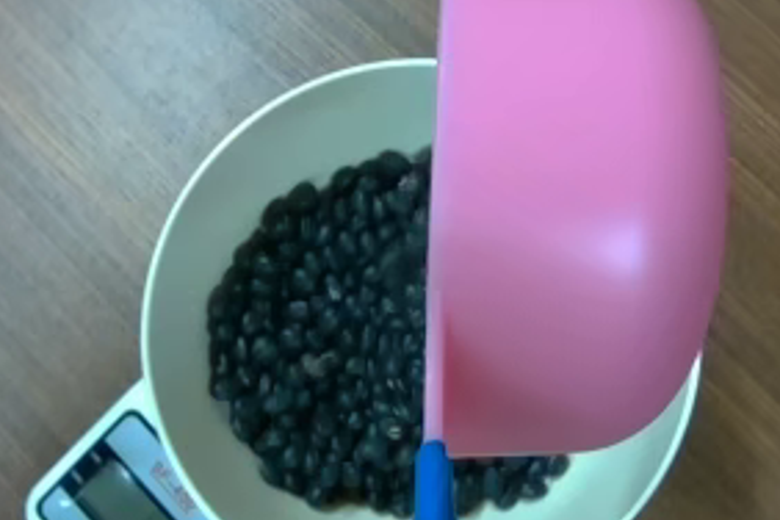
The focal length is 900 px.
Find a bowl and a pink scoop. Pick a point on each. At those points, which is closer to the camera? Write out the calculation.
Bowl: at (358, 114), depth: about 30.9 cm
Pink scoop: at (579, 183), depth: about 10.5 cm
Depths: 10.5 < 30.9
Answer: pink scoop
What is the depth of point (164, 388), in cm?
27.2
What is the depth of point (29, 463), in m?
0.363
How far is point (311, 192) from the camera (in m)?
0.323
